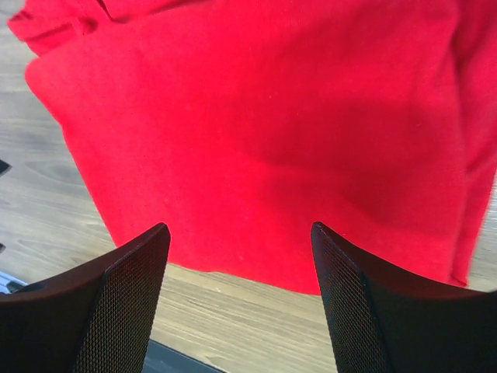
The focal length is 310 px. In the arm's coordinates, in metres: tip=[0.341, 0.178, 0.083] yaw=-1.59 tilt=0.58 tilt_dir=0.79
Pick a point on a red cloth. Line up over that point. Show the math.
Red cloth: pixel (241, 122)
Spot straight below the gripper: (276, 183)
Gap right in the image ≈ -0.023 m
Gap up in the image ≈ 0.038 m
Image right, in the arm's axes = (cos(yaw), sin(yaw)) = (cos(-1.59), sin(-1.59)) = (-0.019, -1.000)
Image up, in the arm's axes = (-sin(yaw), cos(yaw)) = (1.000, -0.019)
Move = gap right * image right + gap up * image up = -0.023 * (-0.019, -1.000) + 0.038 * (1.000, -0.019) = (0.038, 0.022) m
New position = tip + move = (0.341, 0.178) + (0.038, 0.022) = (0.379, 0.200) m
Distance to move = sqrt(0.038^2 + 0.022^2) = 0.044 m
Lined up before the move (within 0.02 m)? 0.044 >= 0.02, so no
